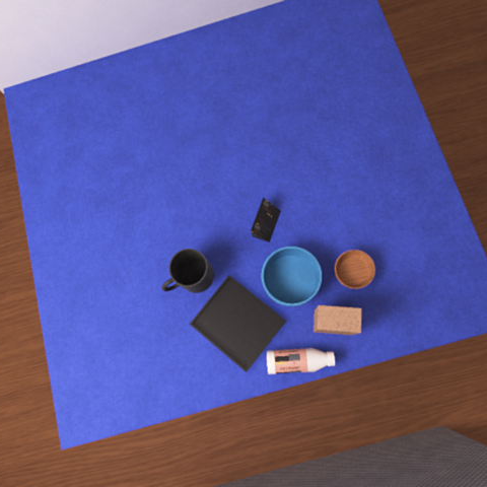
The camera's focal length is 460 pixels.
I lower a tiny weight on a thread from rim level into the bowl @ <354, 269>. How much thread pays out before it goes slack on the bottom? roughly 1.1in
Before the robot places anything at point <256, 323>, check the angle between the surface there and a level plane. roughly 0°
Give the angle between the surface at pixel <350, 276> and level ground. roughly 0°
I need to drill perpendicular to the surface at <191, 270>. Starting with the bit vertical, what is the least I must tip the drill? roughly 0°
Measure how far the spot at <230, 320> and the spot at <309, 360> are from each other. roughly 7.9in
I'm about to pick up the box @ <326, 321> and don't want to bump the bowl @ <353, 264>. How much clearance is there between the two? roughly 2.0in
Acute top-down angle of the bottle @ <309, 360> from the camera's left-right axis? roughly 4°
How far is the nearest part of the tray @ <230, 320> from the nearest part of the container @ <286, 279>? roughly 0.7in
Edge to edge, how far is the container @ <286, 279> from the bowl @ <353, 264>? roughly 1.3in
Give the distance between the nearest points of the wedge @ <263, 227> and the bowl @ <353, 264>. roughly 6.3in
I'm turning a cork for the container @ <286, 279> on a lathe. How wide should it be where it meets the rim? roughly 4.8in
